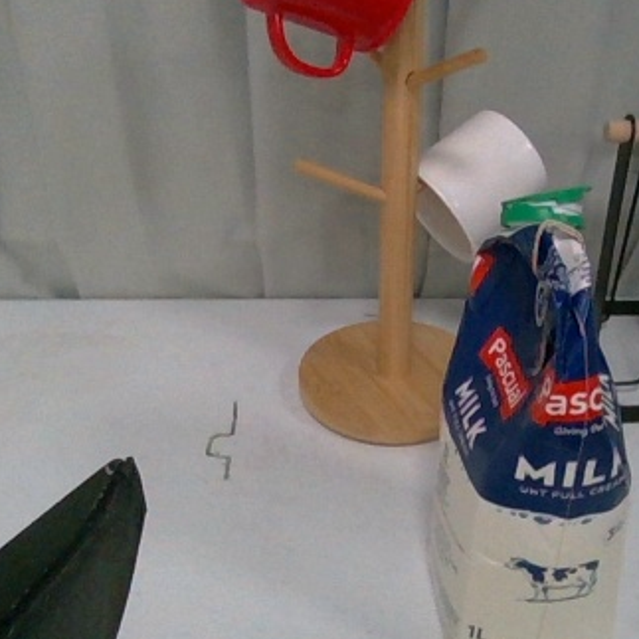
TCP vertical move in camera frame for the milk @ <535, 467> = down
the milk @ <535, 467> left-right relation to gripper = right
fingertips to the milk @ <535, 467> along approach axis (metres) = 0.136
